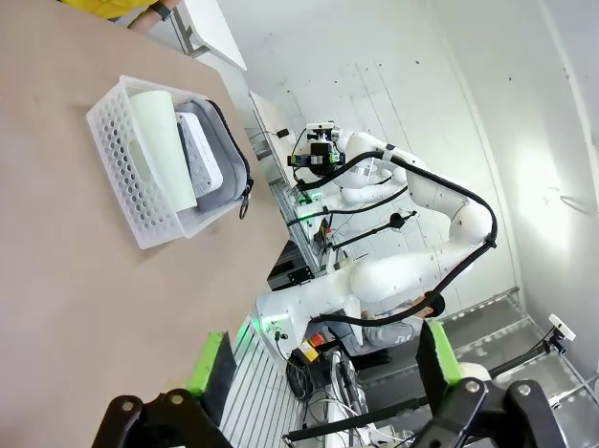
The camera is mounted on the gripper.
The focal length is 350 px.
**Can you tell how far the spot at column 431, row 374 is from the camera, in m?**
0.109m.

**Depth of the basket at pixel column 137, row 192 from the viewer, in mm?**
380mm.

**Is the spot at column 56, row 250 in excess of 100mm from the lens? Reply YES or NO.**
YES.

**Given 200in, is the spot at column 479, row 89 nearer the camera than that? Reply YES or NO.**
YES.

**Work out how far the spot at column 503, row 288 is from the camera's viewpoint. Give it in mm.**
3656mm.

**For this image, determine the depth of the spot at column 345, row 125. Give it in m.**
3.393m.

